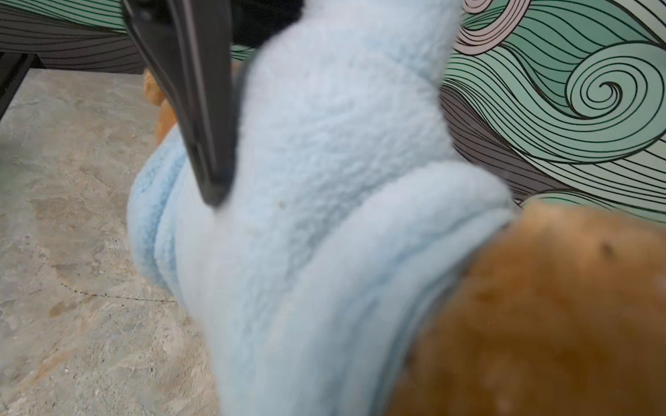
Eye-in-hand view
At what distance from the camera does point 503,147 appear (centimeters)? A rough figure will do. About 57 cm
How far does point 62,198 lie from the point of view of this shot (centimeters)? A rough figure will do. About 30 cm
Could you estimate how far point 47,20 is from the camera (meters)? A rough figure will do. About 0.46 m
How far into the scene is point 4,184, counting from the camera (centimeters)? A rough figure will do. About 30 cm
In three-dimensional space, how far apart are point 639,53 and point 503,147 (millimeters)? About 209 mm
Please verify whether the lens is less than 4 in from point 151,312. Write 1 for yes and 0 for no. 0
